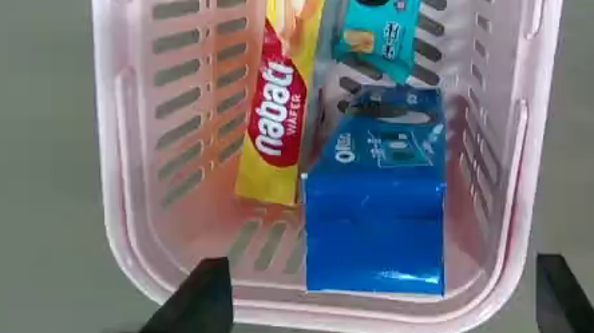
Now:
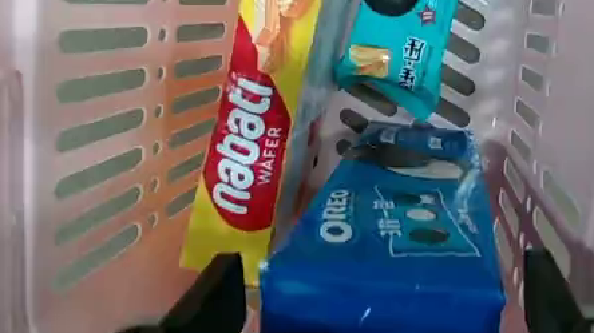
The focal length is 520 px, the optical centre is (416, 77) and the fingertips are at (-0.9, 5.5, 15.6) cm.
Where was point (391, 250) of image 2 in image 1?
[379, 165]
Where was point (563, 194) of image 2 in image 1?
[494, 129]
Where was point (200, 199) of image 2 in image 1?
[246, 147]
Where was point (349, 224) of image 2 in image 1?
[353, 152]
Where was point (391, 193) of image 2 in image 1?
[379, 133]
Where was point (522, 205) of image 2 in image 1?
[475, 139]
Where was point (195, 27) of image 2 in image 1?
[229, 23]
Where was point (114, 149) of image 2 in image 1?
[185, 116]
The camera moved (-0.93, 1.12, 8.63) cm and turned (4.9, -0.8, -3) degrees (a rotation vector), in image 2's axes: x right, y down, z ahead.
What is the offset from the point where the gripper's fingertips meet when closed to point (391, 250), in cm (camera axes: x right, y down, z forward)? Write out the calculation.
In image 1: (379, 165)
Lens distortion: small
With the camera's turn undone = (379, 165) rotated by (-4.9, 0.8, 3) degrees = (380, 209)
Shift in y = 209 − 250 = -41 px
Pixels from centre = 209 − 77 = 132 px
Depth = (focal length × move down − pixels from centre × move ahead) ÷ shift = (520 × 1.12 − 132 × 8.63) ÷ (-41) = (582.4 − 1139.16) ÷ (-41) = -556.76 ÷ (-41) = 13.6 cm
Right of the camera = (x − centre x) × depth ÷ focal length = (391 − 416) × 13.6 ÷ 520 = -0.7 cm
Down from the camera = (y − centre y) × depth ÷ focal length = (250 − 77) × 13.6 ÷ 520 = 4.5 cm
Offset = (right, down, depth) − fingertips = (-0.7, 4.5, 13.6) − (-0.9, 5.5, 15.6) = (0.2, -1.0, -2.0) cm
Between the fingers? maybe
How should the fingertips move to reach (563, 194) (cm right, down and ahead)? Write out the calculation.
In image 1: (494, 129)
Lens distortion: small
With the camera's turn undone = (494, 129) rotated by (-4.9, 0.8, 3) degrees = (498, 179)
Shift in x = 498 − 563 = -65 px
Pixels from centre = 498 − 416 = 82 px
Depth = (focal length × move right − pixels from centre × move ahead) ÷ shift = (520 × (-0.93) − 82 × 8.63) ÷ (-65) = (-483.6 − 707.66) ÷ (-65) = -1191.26 ÷ (-65) = 18.3 cm
Right of the camera = (x − centre x) × depth ÷ focal length = (563 − 416) × 18.3 ÷ 520 = 5.2 cm
Down from the camera = (y − centre y) × depth ÷ focal length = (194 − 77) × 18.3 ÷ 520 = 4.1 cm
Offset = (right, down, depth) − fingertips = (5.2, 4.1, 18.3) − (-0.9, 5.5, 15.6) = (6.1, -1.4, 2.7) cm
Between the fingers? no
